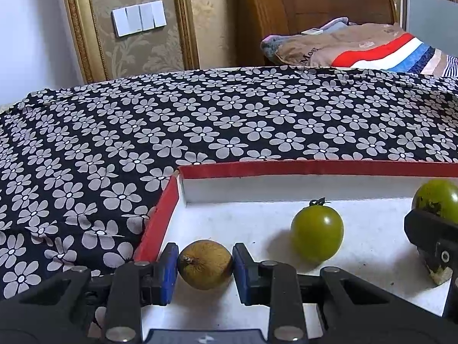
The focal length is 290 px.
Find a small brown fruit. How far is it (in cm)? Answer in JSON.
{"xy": [205, 264], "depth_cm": 13.8}
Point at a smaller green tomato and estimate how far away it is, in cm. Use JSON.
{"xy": [317, 232], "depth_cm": 15.7}
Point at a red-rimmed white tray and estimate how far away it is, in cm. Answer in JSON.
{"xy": [322, 168], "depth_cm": 19.5}
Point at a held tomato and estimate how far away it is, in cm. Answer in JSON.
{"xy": [439, 201], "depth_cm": 10.8}
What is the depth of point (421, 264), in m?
0.150
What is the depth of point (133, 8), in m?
0.748
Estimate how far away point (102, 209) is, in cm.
22.9
